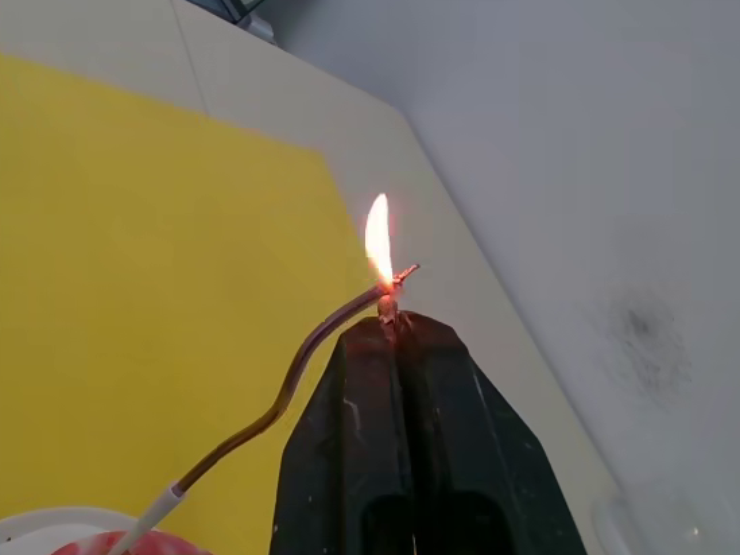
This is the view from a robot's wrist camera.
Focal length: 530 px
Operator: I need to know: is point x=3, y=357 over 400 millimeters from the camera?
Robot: no
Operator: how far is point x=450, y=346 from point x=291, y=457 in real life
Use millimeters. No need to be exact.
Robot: 29
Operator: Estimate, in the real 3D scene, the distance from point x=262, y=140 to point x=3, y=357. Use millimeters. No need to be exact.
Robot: 297
